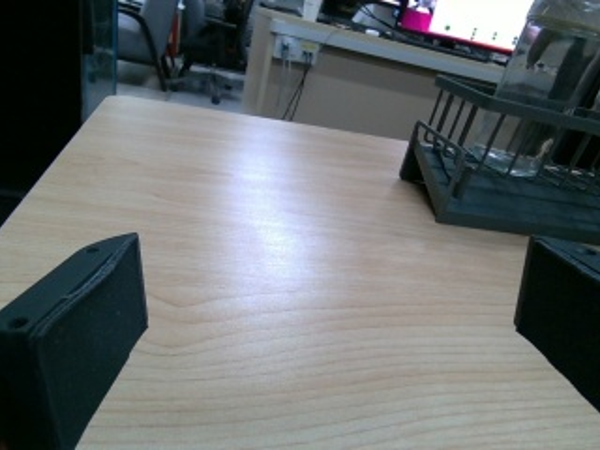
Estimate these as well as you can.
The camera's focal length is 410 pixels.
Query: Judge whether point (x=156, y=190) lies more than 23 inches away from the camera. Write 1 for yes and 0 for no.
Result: 0
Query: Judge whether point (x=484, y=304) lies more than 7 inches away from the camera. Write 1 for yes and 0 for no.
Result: 1
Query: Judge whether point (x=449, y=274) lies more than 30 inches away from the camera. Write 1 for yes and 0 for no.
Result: 0
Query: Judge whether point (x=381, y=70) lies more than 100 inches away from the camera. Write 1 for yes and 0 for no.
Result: 0
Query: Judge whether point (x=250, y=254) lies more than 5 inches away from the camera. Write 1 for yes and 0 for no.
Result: 1
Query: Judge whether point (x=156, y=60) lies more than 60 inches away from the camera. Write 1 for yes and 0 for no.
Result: 1
